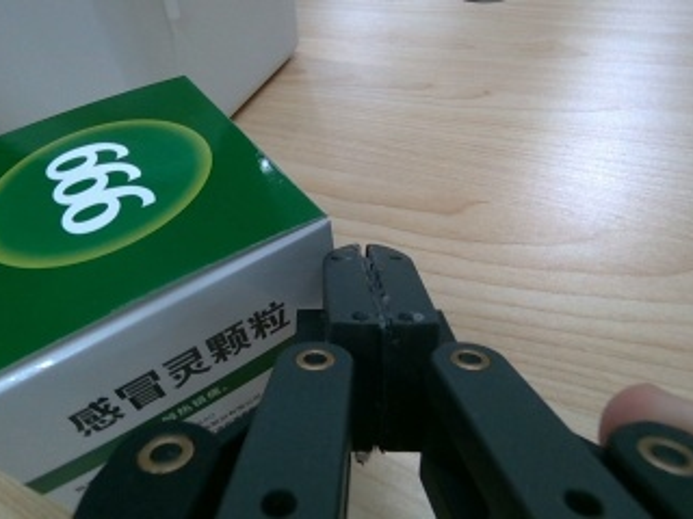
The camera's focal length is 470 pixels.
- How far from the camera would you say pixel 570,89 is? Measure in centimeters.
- ~26.4 centimeters
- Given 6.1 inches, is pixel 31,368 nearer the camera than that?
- yes
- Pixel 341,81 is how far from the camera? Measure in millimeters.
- ~291 millimeters
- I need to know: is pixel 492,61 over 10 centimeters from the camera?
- yes
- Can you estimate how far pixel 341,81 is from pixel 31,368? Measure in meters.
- ~0.252 meters
